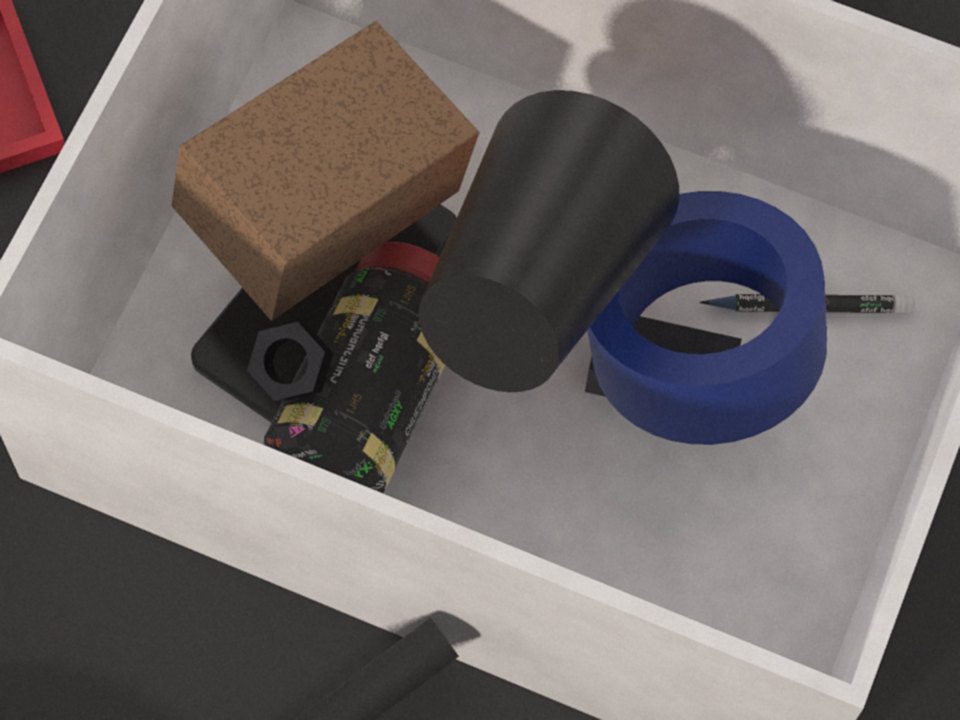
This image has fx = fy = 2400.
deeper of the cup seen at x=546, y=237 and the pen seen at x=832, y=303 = the pen
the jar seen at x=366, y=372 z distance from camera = 1.098 metres
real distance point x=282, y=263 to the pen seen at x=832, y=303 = 0.290 metres
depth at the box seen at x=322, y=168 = 1.088 metres
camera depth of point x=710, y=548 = 1.147 metres
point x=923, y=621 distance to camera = 1.138 metres
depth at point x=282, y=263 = 1.066 metres
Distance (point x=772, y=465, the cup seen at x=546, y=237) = 0.231 metres
